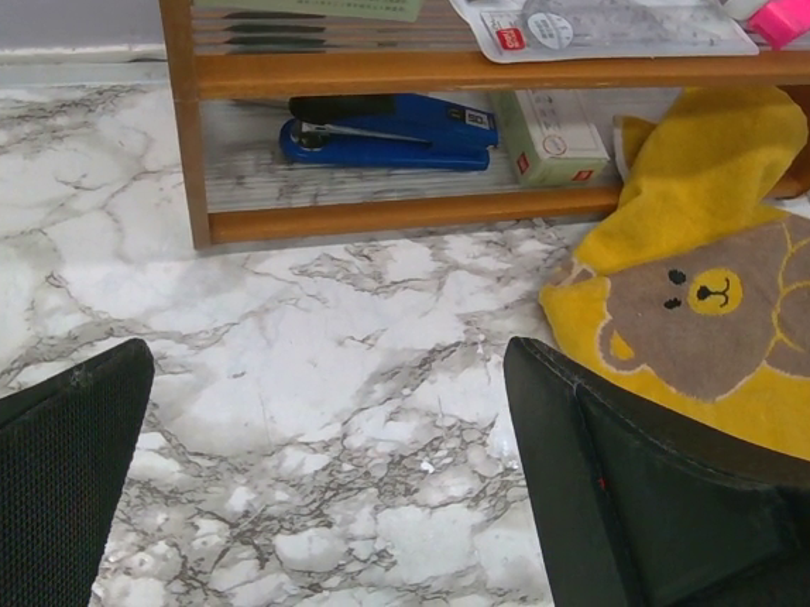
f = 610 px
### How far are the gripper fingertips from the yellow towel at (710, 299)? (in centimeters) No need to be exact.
35 cm

